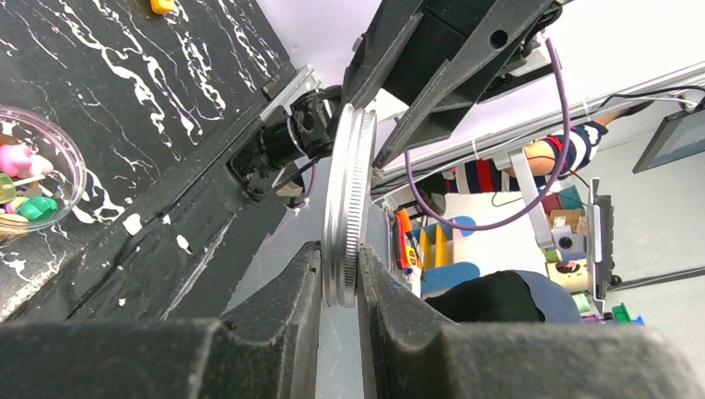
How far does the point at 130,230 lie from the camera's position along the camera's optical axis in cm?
37.5

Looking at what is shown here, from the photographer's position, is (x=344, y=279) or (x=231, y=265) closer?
(x=344, y=279)

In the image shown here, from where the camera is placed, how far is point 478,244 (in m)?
3.235

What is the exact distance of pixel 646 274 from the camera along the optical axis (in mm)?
2822

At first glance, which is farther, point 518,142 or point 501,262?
point 501,262

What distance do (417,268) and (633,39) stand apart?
606 millimetres

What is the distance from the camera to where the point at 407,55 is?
0.226 m

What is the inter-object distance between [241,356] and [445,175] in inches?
64.55

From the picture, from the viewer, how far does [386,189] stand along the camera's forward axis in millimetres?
909

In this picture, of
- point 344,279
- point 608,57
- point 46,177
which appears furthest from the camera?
point 608,57

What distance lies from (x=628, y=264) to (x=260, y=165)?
3.208 metres

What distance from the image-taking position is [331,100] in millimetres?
522

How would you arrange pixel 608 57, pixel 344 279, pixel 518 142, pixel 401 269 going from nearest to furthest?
pixel 344 279, pixel 608 57, pixel 518 142, pixel 401 269

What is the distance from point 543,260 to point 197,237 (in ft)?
9.653

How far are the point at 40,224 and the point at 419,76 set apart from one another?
0.880ft

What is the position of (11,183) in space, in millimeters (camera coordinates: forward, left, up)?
(267, 236, 11)

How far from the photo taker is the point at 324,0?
724 millimetres

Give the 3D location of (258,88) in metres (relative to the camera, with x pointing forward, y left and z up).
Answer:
(0.638, 0.151, 0.179)

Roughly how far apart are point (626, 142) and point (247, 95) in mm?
3457

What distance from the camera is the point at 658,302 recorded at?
273.7 centimetres

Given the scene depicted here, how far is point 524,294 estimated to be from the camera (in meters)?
1.684

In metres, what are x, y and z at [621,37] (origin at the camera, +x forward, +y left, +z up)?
(0.658, -0.443, 0.267)

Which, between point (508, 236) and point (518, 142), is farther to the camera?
point (508, 236)
